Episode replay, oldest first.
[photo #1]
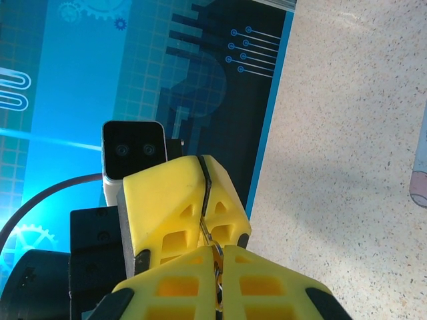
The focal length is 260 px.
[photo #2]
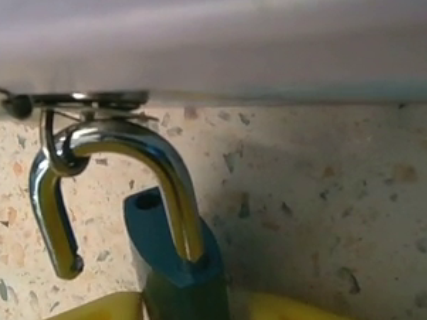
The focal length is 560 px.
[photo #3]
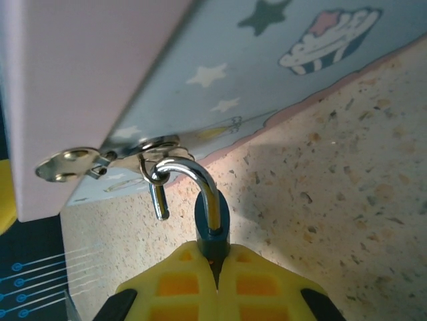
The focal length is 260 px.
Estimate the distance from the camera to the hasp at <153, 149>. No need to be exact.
7 centimeters
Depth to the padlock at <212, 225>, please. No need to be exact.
8 centimeters
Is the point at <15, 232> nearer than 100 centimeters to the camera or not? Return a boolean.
true
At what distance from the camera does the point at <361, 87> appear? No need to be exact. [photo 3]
7 centimeters
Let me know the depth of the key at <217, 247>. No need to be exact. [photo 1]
9 centimeters
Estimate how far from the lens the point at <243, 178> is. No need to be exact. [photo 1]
77 centimeters
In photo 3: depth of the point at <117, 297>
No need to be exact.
6 centimeters
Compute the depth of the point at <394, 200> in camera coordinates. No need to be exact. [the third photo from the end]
29 centimeters
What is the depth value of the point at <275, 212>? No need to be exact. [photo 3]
10 centimeters
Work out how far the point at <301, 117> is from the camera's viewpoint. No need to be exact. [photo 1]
52 centimeters
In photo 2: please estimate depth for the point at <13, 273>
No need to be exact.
13 centimeters
